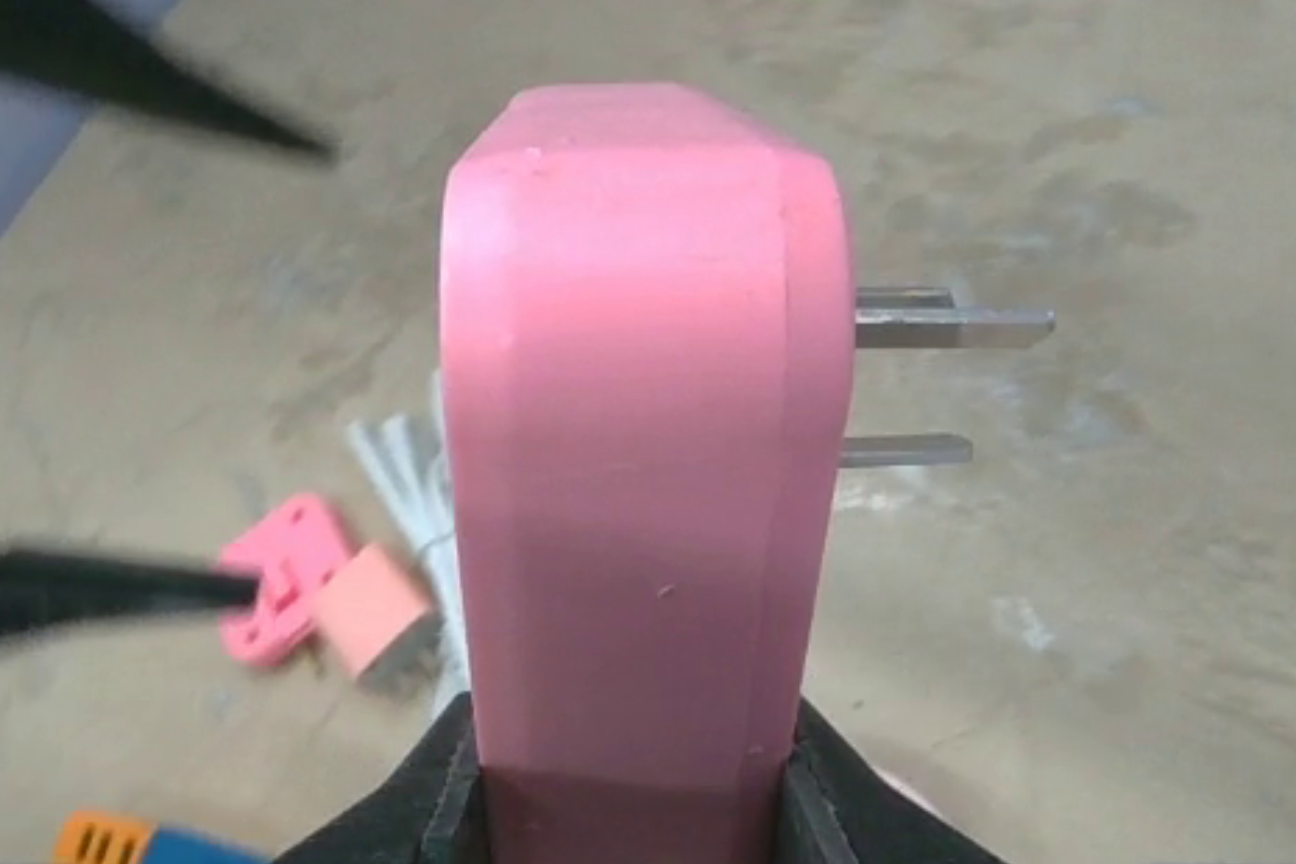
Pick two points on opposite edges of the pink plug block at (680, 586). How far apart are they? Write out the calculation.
Real span ≈ 2.8 cm
Endpoints: (464, 586), (818, 586)
Span in the image = 818 - 464 = 354 px
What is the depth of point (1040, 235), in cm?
46.3
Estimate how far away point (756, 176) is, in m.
0.085
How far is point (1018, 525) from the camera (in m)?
0.422
